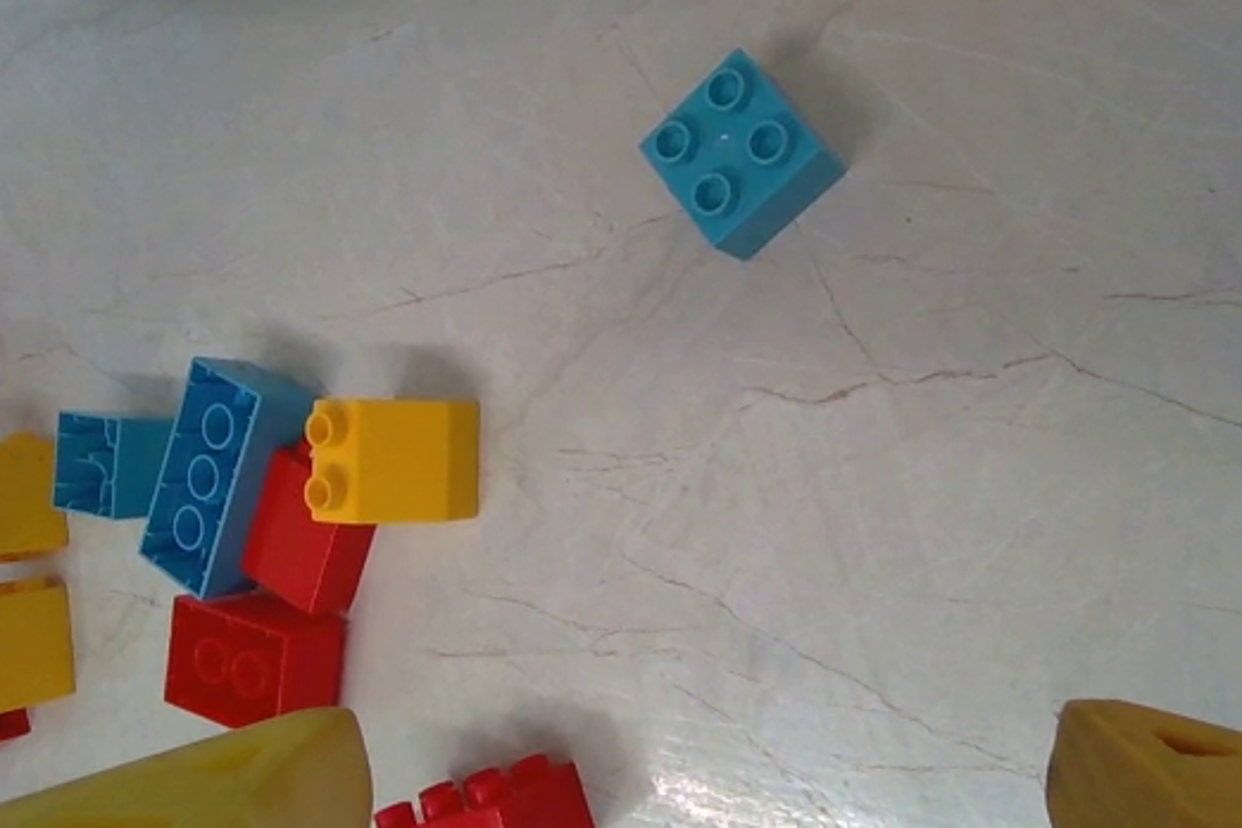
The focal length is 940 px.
Would the blue square lego @ (736, 153) turn out narrow enough for fingers spreading to 70 millimeters? Answer yes or no.
yes
Horizontally speaking, does the yellow lego @ (393, 460) need to move left or right to be in the middle of the image?
right
Direction check: does moving the blue brick @ (243, 412) to the blue square lego @ (736, 153) mean going left or right in the image?
right
With the gripper camera view in mind, would the yellow lego @ (393, 460) be wider than 18 millimeters? Answer yes or no.
yes
On the image's horizontal axis, does the blue square lego @ (736, 153) fall left or right of the red lego @ (251, 662)?
right
If the robot picked up the red lego @ (251, 662) and carried it over to the blue brick @ (243, 412), would it move up or down in the image?
up
Which way in the image, up or down, should the robot move the yellow lego @ (393, 460) to put it at the blue square lego @ (736, 153)?
up
